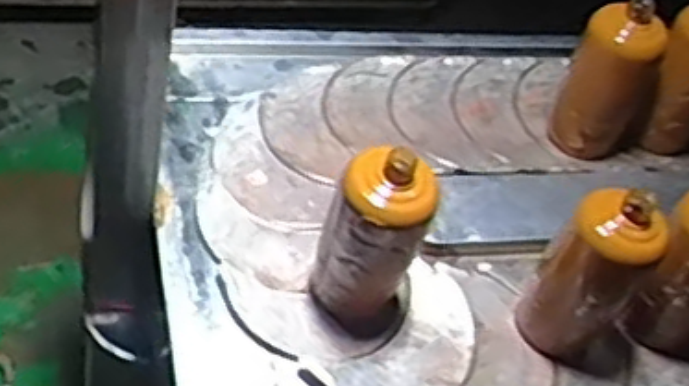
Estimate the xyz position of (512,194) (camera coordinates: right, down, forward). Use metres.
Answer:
(0.171, 0.002, 1.091)

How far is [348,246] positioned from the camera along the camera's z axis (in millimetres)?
894

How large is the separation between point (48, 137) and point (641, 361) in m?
1.231

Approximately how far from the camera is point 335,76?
1177 mm

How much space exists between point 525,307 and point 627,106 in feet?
0.905

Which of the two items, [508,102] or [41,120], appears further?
[41,120]

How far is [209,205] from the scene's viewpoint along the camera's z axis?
1.005 m

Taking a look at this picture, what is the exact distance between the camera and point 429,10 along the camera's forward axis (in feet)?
7.808

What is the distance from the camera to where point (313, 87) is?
45.69 inches

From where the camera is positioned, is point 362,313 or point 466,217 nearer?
point 362,313

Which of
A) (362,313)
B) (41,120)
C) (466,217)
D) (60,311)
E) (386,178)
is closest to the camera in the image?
(386,178)

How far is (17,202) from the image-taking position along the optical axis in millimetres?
1801

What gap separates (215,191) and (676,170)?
0.521 metres

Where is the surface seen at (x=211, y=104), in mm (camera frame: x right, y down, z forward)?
(-140, -93, 1112)

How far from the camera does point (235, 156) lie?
105.2 cm

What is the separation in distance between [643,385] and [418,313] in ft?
0.711

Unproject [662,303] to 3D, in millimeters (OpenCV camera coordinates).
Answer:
(292, 102, 988)

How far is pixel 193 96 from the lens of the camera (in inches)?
43.88

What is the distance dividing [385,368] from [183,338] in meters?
0.181

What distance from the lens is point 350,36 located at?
1188 mm

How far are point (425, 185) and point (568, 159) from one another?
356 mm

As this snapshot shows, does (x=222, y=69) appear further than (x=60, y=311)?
No

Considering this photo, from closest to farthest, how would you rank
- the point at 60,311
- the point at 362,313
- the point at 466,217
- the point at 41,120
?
1. the point at 362,313
2. the point at 466,217
3. the point at 60,311
4. the point at 41,120
